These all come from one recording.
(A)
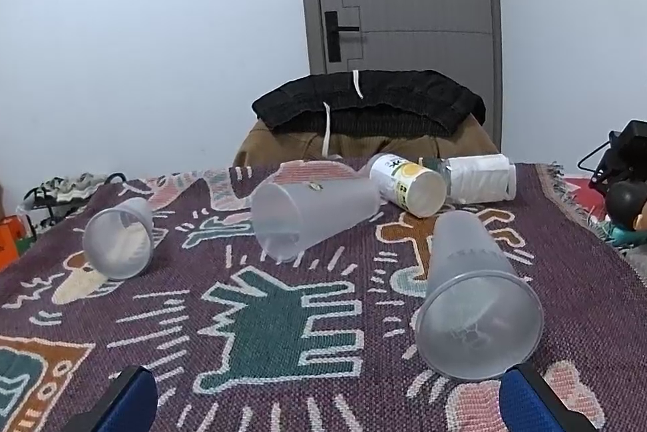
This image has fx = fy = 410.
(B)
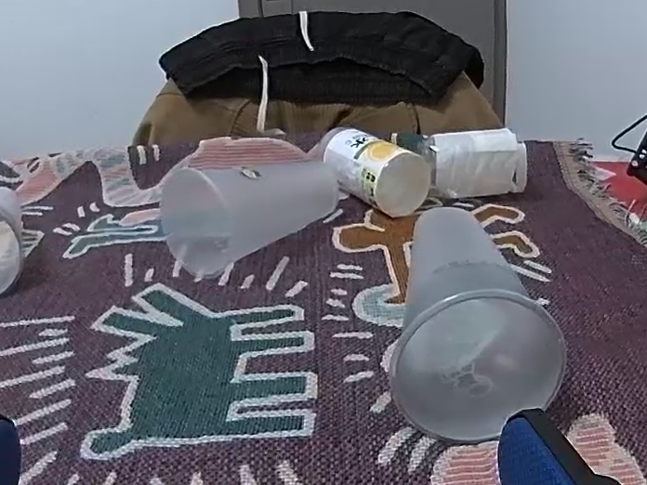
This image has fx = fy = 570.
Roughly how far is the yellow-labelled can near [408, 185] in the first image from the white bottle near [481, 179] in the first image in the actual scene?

~4.2 in.

